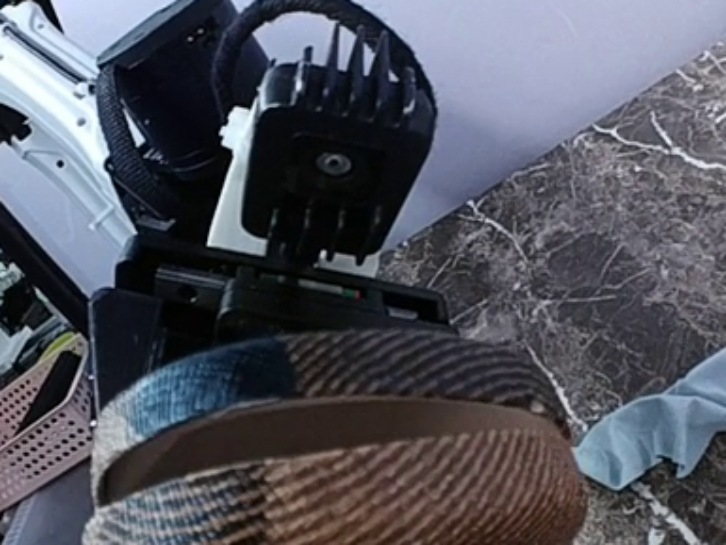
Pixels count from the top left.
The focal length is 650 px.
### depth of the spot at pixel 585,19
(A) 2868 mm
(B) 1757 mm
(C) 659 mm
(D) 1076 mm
(C) 659 mm

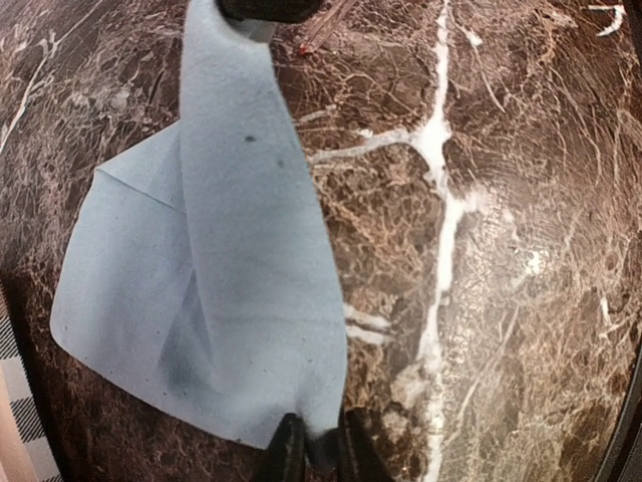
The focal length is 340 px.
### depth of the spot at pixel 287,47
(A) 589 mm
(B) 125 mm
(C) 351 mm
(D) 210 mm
(B) 125 mm

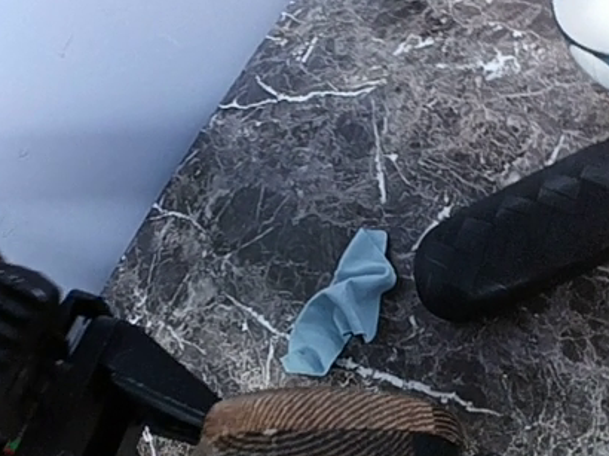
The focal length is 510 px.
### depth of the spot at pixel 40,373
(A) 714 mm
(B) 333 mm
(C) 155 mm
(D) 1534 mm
(C) 155 mm

